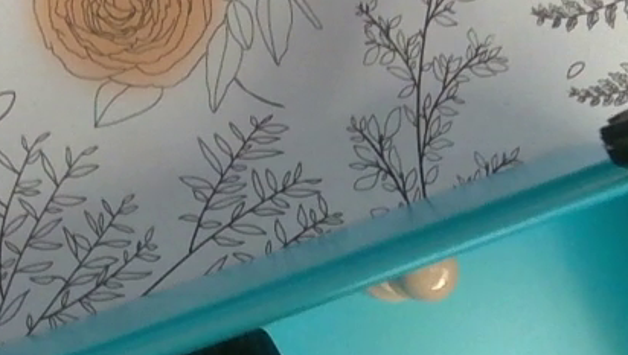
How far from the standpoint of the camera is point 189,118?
13.8 centimetres

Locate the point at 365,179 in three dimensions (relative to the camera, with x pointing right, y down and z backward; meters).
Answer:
(0.010, 0.000, -0.145)

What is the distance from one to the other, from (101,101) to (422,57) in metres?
0.071

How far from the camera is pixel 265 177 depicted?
14.0 centimetres

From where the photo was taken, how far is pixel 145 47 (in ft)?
0.449

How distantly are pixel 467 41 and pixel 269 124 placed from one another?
4.9 cm

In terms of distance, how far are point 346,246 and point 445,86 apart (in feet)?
0.152

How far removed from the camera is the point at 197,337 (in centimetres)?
8.7

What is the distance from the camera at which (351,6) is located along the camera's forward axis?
14.7 cm

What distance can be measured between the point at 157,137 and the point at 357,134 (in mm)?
43

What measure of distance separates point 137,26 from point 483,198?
79 millimetres

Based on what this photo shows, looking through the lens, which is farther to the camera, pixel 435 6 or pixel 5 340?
pixel 435 6

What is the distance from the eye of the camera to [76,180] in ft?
0.432

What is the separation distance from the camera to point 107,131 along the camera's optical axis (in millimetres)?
134

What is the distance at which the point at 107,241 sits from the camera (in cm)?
13.2

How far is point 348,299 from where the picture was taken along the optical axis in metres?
0.139

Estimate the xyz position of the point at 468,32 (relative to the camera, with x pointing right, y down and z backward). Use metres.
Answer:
(0.034, -0.033, -0.152)

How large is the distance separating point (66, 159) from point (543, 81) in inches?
4.18

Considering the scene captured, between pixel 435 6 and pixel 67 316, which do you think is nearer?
pixel 67 316

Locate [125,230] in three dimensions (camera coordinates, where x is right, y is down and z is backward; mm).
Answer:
(-39, 11, -133)
